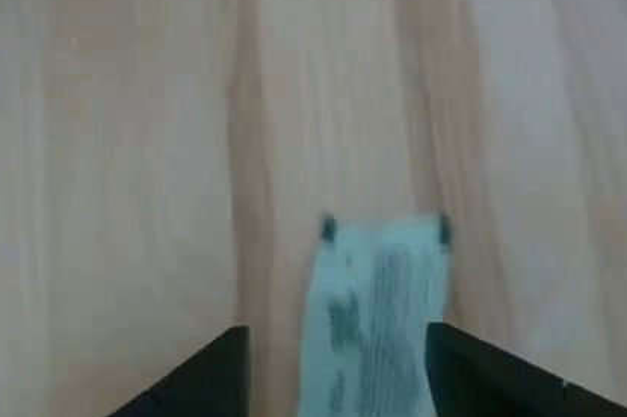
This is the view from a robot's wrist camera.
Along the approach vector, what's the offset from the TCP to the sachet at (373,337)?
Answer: About 0.3 in, forward only.
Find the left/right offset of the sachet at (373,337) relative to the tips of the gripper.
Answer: 0.4 in to the right to line up with the sachet at (373,337).
